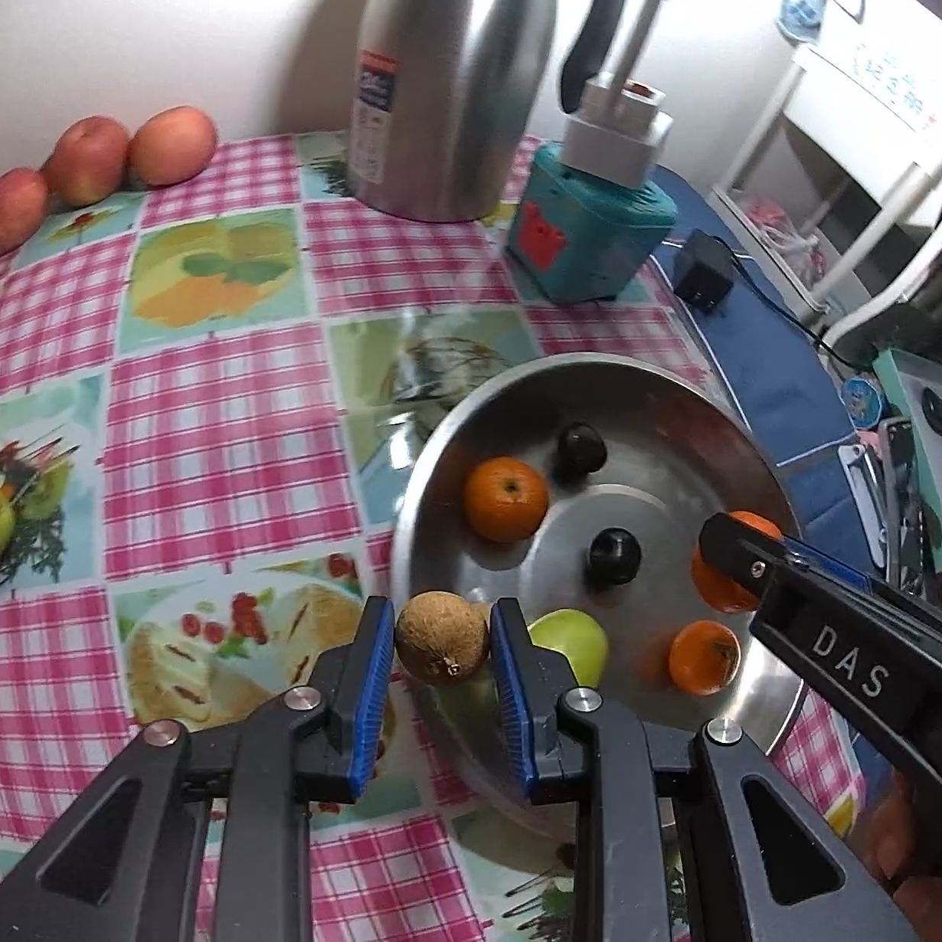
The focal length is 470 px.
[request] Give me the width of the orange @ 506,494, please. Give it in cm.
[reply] 3.5 cm.
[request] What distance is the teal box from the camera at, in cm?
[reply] 22.4 cm.
